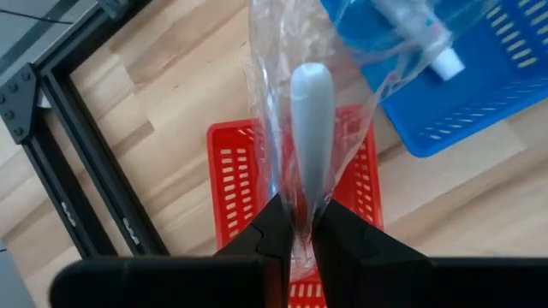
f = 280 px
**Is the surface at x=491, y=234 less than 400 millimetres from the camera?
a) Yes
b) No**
a

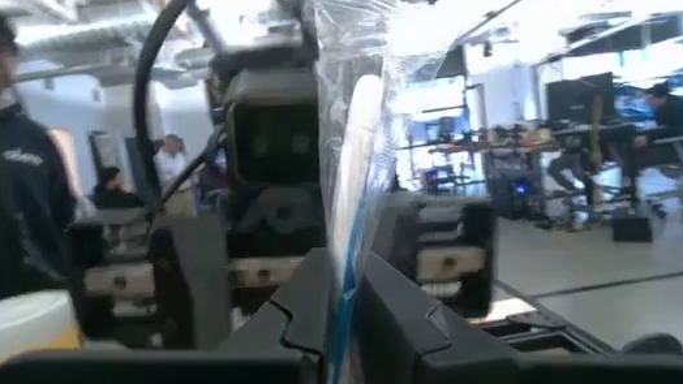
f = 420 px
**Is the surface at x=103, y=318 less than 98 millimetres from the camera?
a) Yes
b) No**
b

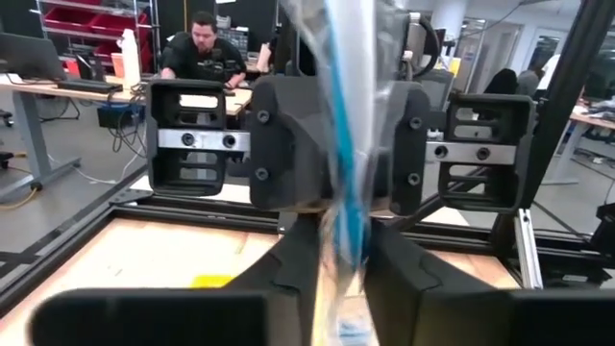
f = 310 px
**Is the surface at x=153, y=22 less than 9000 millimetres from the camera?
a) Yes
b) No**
a

